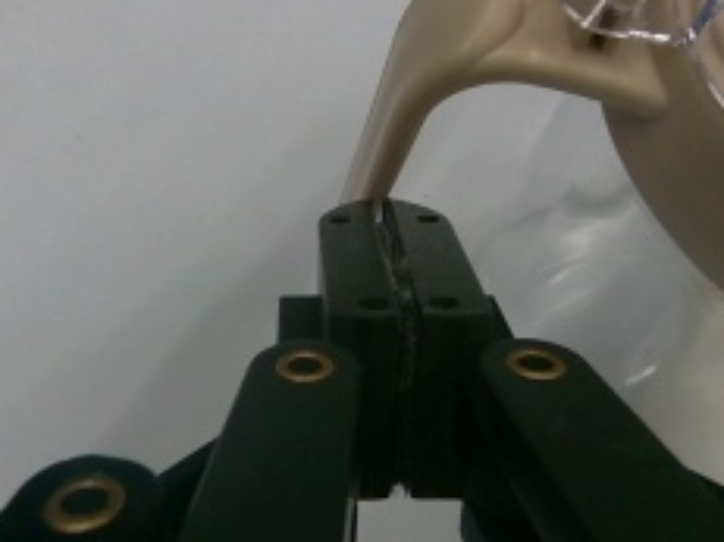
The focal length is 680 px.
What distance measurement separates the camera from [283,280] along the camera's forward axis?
0.158m

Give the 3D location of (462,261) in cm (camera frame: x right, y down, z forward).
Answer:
(1.4, -0.1, 9.7)

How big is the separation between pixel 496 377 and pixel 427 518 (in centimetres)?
7.5

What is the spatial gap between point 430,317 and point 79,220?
107 millimetres

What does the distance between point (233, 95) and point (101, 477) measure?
138 mm

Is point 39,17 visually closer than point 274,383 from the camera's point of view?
No

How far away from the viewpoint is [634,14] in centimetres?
9.0

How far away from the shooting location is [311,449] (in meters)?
0.064

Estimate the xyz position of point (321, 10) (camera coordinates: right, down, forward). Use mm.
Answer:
(-12, -77, 202)

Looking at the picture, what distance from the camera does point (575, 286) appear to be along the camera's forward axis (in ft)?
0.557

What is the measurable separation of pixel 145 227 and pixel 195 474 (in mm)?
102

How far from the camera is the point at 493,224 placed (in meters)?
0.175

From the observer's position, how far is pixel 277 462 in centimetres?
6.2

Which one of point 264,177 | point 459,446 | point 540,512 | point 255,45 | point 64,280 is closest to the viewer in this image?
point 540,512

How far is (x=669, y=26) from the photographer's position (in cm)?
9.0

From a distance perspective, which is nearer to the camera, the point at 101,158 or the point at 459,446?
the point at 459,446

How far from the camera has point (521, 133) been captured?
190 mm

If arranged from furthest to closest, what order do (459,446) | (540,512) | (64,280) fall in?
(64,280), (459,446), (540,512)

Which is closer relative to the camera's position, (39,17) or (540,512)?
(540,512)

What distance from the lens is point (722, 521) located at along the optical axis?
2.18 inches

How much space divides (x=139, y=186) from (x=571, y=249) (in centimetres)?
10.9

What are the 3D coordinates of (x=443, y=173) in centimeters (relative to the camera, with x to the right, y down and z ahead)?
(2.1, -2.5, 18.0)

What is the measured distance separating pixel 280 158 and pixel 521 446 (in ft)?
0.403
